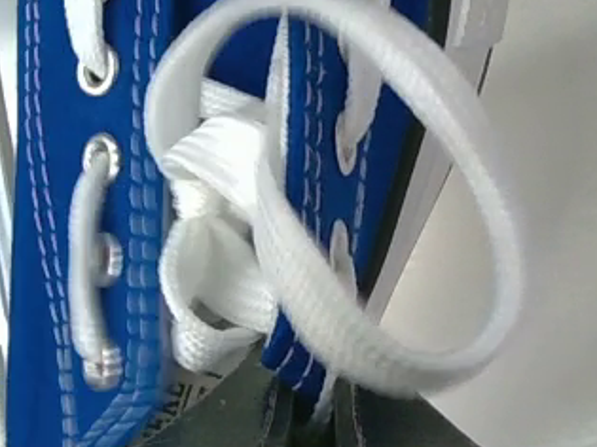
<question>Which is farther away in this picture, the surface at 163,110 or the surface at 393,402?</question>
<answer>the surface at 163,110</answer>
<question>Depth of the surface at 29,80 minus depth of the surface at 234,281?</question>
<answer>2.2 cm</answer>
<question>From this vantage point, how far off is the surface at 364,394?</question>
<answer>9.7 cm</answer>
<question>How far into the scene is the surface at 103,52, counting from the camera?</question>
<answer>13.1 cm</answer>
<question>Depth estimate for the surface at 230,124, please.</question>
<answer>11.4 cm</answer>
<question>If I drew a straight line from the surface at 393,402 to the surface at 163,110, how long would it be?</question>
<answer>5.7 cm</answer>
